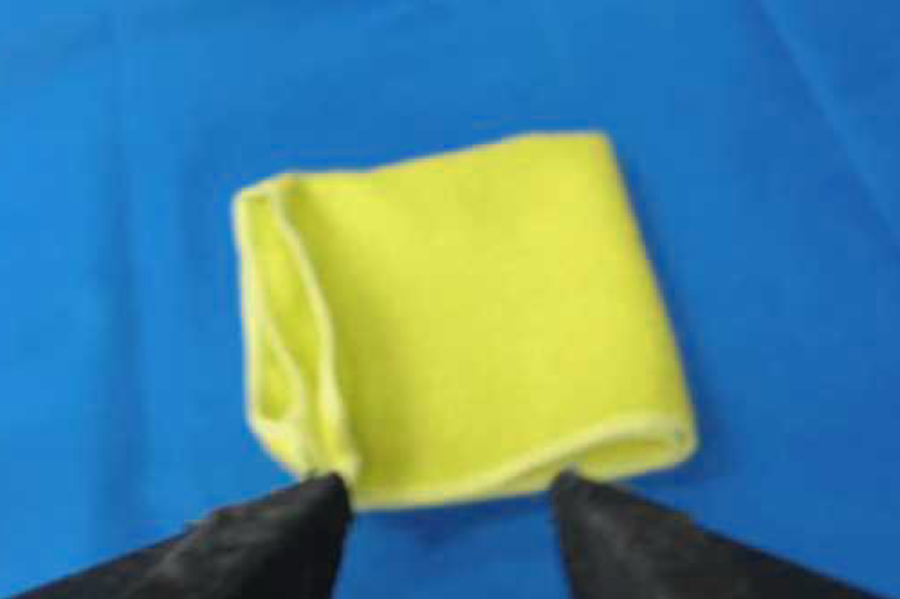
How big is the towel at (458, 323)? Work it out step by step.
Actual span ≈ 14.5 cm
Edge pixels: (245, 358), (659, 292)
Apparent span = √((659 − 245)² + (358 − 292)²) = 419 px
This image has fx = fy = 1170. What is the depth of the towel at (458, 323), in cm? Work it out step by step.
Distance = focal length × actual span / apparent span = 1170 × 14.5 / 419 = 40.5 cm
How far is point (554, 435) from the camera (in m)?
0.370
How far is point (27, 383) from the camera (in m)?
0.429
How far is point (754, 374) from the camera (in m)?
0.397
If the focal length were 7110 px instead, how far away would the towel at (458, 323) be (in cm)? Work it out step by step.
Distance = focal length × actual span / apparent span = 7110 × 14.5 / 419 = 246.1 cm
